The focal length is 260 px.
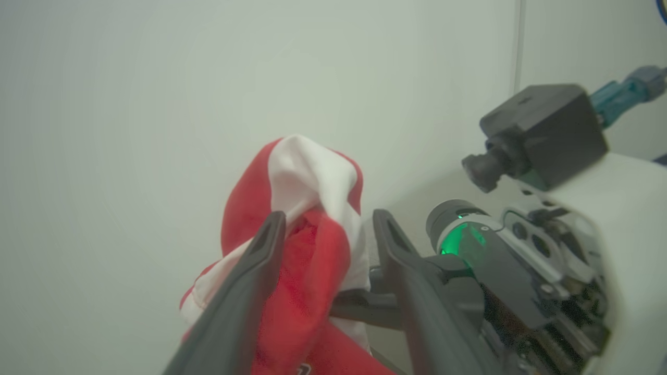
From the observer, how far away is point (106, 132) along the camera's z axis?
0.405 metres

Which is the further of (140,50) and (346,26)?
(346,26)

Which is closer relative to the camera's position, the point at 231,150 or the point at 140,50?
the point at 140,50

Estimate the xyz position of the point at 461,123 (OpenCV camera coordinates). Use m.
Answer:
(0.452, -0.270, 0.910)

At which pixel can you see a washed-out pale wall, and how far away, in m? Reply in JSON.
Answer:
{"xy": [131, 129], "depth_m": 0.426}

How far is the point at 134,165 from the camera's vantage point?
441 millimetres

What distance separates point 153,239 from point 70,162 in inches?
7.38

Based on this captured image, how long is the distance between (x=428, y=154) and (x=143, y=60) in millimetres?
849

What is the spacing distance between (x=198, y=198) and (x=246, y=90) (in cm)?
25.1

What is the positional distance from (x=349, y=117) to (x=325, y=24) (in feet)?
0.792

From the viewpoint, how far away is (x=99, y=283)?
0.441 metres

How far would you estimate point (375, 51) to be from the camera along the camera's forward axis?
0.739 meters

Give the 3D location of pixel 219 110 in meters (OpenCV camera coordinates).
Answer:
(-0.239, -0.180, 0.514)

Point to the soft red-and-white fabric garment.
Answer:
[312,176]

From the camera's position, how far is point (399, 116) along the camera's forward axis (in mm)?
855

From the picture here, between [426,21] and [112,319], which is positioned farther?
[426,21]

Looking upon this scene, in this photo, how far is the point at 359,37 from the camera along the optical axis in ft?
2.263

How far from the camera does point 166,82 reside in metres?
0.444

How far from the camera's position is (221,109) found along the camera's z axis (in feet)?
1.693
